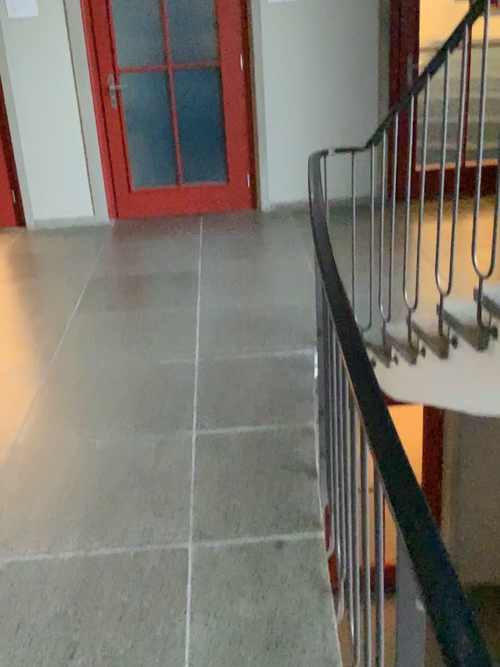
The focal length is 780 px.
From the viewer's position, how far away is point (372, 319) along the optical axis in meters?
3.44

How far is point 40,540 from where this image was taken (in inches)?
98.0

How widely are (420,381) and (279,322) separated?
135 cm

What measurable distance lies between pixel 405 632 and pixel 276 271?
12.4ft

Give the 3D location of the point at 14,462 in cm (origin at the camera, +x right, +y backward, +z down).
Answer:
(-88, -293, 48)

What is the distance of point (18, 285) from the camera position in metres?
4.85

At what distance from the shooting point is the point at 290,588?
2.22 meters

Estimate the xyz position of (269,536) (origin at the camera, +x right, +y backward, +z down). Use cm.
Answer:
(6, -243, 63)

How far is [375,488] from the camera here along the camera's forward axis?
131 cm

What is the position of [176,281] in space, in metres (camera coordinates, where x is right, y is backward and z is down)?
(-0.44, -4.76, -0.31)

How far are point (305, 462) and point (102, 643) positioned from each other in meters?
1.01

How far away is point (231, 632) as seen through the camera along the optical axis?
82.1 inches

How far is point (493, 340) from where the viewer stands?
2455 millimetres

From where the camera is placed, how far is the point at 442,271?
458cm

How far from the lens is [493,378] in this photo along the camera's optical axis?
98.1 inches

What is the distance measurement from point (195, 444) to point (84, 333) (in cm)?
133

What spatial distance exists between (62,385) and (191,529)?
1280 mm
